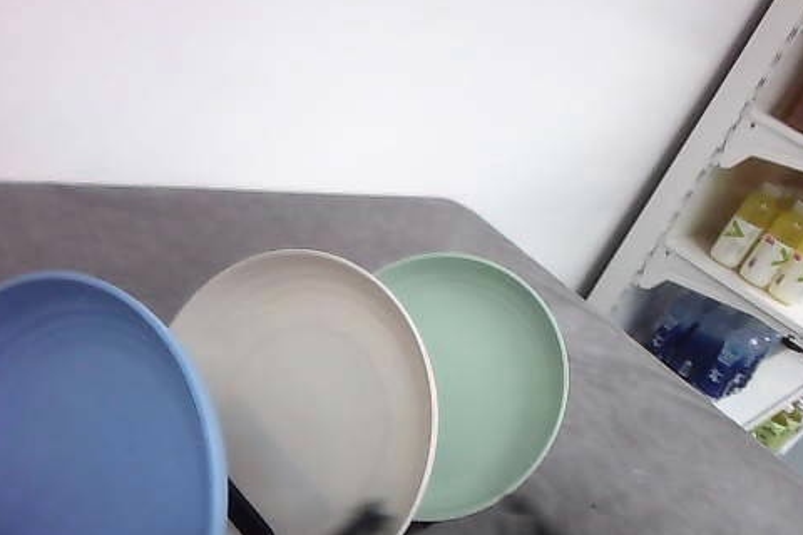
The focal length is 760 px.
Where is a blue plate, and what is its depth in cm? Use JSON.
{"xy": [57, 450], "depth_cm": 36.0}
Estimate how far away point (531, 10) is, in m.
1.046
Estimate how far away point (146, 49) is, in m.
0.712
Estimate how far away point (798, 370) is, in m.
2.326
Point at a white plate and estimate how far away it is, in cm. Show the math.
Position in the image: (310, 356)
Edges: (274, 252), (348, 519)
Span in pixels = √((348 - 274)² + (519 - 252)²) = 277 px
Actual span ≈ 16.3 cm
Depth = focal length × actual span / span in pixels = 760 × 16.3 / 277 = 44.7 cm
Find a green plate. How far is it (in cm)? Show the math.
Position in the image: (492, 336)
Edges: (462, 257), (500, 496)
Span in pixels = √((500 - 462)² + (496 - 257)²) = 242 px
Actual span ≈ 18.6 cm
Depth = focal length × actual span / span in pixels = 760 × 18.6 / 242 = 58.4 cm
